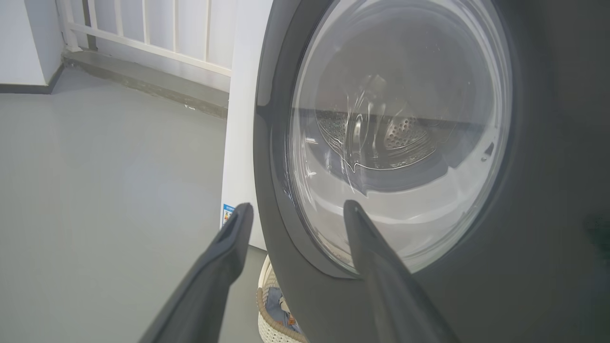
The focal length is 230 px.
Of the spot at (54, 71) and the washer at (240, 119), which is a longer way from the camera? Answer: The spot at (54, 71).
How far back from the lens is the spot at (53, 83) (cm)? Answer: About 101.7 centimeters.
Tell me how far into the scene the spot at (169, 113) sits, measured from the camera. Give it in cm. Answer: About 111.8 centimeters.
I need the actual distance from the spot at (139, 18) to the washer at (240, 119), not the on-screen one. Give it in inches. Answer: About 44.2 inches.
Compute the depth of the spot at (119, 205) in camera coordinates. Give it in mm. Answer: About 631 millimeters.
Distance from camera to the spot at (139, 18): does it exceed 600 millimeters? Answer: Yes.
